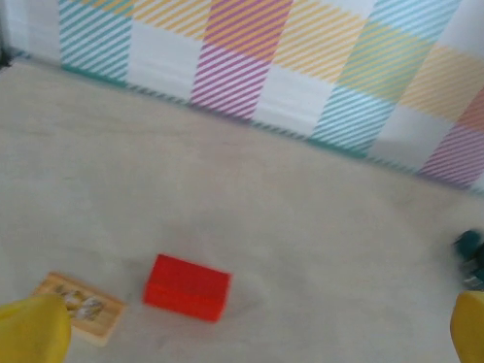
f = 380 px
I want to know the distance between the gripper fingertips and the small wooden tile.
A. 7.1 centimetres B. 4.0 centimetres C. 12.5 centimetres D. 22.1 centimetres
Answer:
D.
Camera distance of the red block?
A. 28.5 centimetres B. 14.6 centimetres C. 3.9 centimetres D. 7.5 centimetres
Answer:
A.
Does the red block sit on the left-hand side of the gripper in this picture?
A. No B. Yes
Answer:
B.
